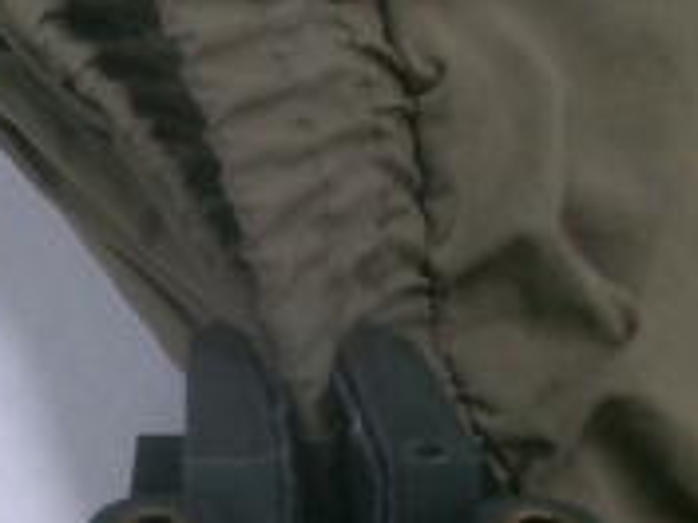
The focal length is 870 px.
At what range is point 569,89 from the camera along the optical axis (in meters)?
0.180

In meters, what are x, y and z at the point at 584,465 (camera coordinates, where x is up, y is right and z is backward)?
(-0.032, 0.036, -0.140)

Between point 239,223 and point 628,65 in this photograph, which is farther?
point 628,65

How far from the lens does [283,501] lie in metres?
0.076

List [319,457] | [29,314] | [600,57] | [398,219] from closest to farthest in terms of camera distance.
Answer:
[319,457] → [398,219] → [29,314] → [600,57]

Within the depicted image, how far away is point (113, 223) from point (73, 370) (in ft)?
0.114

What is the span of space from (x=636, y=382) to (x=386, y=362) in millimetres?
67

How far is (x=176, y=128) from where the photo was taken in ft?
0.331

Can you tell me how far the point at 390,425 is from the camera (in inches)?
3.15

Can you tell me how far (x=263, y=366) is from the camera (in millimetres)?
93

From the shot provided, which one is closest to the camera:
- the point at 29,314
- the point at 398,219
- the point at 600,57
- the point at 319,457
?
the point at 319,457

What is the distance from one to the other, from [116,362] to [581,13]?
11.7 cm

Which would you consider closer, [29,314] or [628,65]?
[29,314]

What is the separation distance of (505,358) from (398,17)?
2.09 inches

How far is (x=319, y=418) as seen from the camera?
92 millimetres

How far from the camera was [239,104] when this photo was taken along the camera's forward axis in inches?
3.70

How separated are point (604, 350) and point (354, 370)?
6.5 cm

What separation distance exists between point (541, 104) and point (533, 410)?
0.059 meters

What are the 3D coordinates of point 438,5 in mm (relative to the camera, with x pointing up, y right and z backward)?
(41, 14, -149)

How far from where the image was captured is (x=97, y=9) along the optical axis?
0.357 feet

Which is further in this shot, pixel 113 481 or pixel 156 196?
pixel 113 481

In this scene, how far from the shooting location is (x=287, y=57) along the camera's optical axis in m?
0.100

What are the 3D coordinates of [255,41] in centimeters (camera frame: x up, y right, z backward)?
(2.4, -1.1, -9.8)
